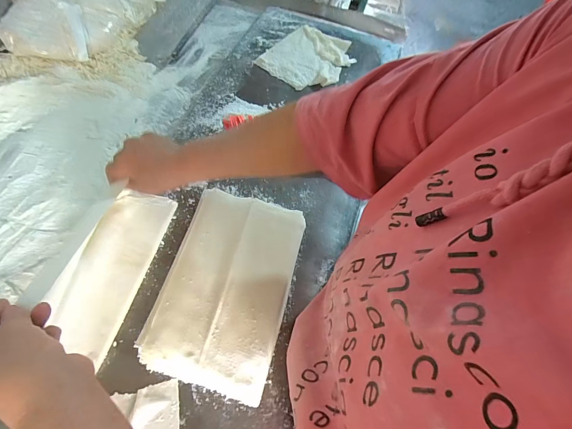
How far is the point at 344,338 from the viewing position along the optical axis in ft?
0.86

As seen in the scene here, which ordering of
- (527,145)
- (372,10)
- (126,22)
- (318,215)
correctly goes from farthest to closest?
(372,10), (126,22), (318,215), (527,145)

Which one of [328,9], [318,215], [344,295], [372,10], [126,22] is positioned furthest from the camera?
[372,10]

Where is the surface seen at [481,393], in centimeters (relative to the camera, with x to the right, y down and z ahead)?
(8.9, 8.1, 16.0)

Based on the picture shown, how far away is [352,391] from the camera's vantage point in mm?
225

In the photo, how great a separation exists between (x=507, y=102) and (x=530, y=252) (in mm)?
98

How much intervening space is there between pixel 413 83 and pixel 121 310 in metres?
0.43

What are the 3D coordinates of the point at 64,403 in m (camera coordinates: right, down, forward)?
(-0.150, 0.127, 0.215)

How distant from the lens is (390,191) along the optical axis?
313mm

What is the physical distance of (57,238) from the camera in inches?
18.74

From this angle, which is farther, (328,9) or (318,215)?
(328,9)

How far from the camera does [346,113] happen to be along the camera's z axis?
31.2 cm

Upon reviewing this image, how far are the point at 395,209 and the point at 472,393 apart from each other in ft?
0.43

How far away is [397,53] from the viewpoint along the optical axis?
74.8cm

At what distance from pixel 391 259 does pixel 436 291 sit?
0.170ft

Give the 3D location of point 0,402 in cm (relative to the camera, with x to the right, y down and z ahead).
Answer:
(-19.6, 12.8, 21.5)

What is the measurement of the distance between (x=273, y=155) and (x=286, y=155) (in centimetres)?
1.5

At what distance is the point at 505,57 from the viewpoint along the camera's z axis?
22.0 cm

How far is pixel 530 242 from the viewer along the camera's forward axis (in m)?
0.16

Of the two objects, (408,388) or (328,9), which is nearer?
(408,388)

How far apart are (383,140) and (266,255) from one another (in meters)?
0.25

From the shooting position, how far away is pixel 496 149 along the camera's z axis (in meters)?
0.20

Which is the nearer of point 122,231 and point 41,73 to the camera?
point 122,231
